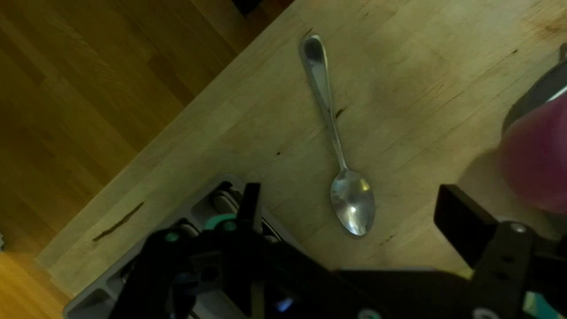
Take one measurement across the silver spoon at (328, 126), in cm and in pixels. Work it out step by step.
Actual span: about 18.9 cm
Edge pixels: (301, 44), (364, 234)
Span in pixels = sqrt((364 - 301)^2 + (234 - 44)^2) = 200 px
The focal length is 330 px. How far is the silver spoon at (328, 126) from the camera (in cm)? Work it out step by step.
Depth = focal length * actual span / span in pixels = 330 * 18.9 / 200 = 31.2 cm
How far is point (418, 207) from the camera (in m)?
0.328
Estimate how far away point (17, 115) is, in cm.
134.7
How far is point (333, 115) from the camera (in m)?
0.310
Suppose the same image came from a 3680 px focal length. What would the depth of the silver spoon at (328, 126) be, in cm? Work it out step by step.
Depth = focal length * actual span / span in pixels = 3680 * 18.9 / 200 = 347.8 cm
